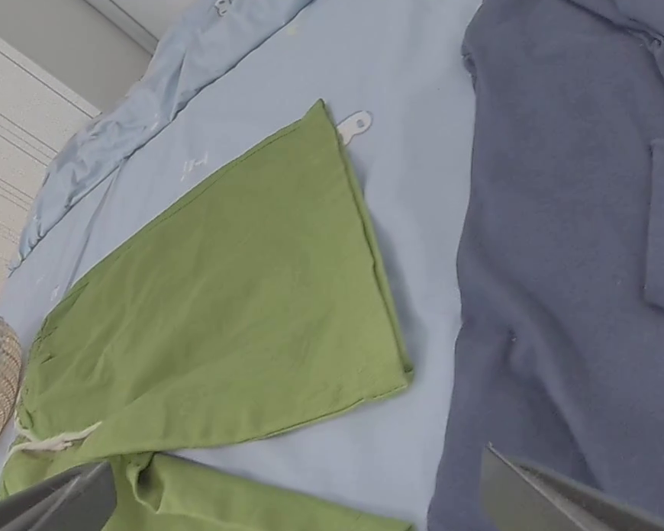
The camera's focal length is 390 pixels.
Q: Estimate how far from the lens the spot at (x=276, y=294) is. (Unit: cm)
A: approx. 24.0 cm
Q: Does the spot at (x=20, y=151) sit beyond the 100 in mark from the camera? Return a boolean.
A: false
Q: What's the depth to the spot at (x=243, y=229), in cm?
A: approx. 30.2 cm
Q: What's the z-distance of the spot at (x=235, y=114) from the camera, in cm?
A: approx. 44.7 cm
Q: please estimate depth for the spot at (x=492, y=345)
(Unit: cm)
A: approx. 14.7 cm
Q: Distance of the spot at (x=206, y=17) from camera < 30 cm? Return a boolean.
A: false
